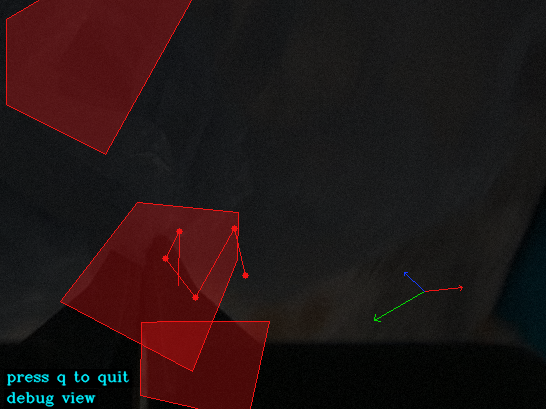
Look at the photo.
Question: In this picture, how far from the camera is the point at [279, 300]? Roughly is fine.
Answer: 41 centimeters, roughly.

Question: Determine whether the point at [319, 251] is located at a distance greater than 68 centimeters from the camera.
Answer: No

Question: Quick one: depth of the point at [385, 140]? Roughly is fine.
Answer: Depth: 44 centimeters.

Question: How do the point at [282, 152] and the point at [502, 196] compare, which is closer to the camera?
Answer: The point at [282, 152] is in front.

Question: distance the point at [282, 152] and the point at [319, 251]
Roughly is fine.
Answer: roughly 8 centimeters

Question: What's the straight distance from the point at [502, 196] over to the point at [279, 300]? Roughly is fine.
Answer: roughly 24 centimeters

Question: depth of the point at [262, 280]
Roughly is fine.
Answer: Roughly 39 centimeters from the viewpoint.

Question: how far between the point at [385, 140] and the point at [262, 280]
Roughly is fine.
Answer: Somewhere around 13 centimeters.

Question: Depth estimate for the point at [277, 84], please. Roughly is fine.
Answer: 36 centimeters, roughly.

